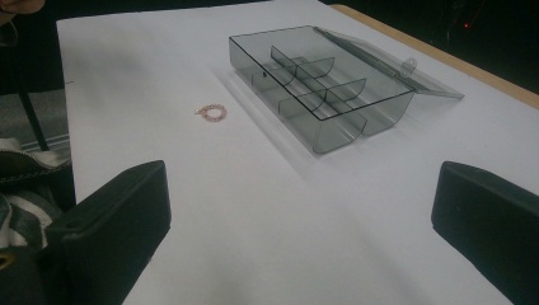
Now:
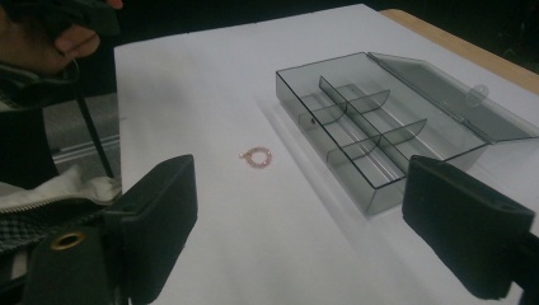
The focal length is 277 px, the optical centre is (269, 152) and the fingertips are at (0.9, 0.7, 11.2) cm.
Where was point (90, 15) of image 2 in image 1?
out of view
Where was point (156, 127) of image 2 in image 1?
[109, 89]
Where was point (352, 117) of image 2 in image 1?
[301, 80]
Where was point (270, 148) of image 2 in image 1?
[224, 105]
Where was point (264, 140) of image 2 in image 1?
[219, 99]
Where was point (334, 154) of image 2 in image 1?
[286, 103]
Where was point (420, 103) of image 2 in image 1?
[360, 66]
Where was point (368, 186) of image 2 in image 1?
[313, 118]
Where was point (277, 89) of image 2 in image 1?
[231, 53]
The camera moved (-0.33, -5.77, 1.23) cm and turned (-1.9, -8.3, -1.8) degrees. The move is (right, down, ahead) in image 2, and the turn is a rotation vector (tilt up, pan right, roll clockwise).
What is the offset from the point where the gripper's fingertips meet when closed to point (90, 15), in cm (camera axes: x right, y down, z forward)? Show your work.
In image 1: out of view, so can't triangulate
Depth by eye ~ 21.4 cm
Right of the camera = (x - centre x) * depth / focal length = (90 - 269) * 21.4 / 277 = -13.8 cm
Down from the camera = (y - centre y) * depth / focal length = (15 - 152) * 21.4 / 277 = -10.6 cm
From the fingertips = (right, down, depth) - fingertips = (-13.8, -10.6, 21.4) - (0.9, 0.7, 11.2) = (-14.7, -11.3, 10.2) cm
Between the fingers? no
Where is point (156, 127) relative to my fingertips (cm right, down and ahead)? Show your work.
In image 1: (109, 89)
Lens distortion: small
With the camera's turn undone = (109, 89) rotated by (1.9, 8.3, 1.8) degrees = (160, 80)
Disparity in y = 80 - 127 = -47 px
Pixels from centre = 80 - 152 = -72 px
Depth = (focal length * move down - pixels from centre * move ahead) / disparity = (277 * (-5.77) - (-72) * 1.23) / (-47) = (-1598.29 - (-88.56)) / (-47) = -1509.73 / (-47) = 32.1 cm
Right of the camera = (x - centre x) * depth / focal length = (156 - 269) * 32.1 / 277 = -13.1 cm
Down from the camera = (y - centre y) * depth / focal length = (127 - 152) * 32.1 / 277 = -2.9 cm
From the fingertips = (right, down, depth) - fingertips = (-13.1, -2.9, 32.1) - (0.9, 0.7, 11.2) = (-14.0, -3.6, 20.9) cm
Between the fingers? no
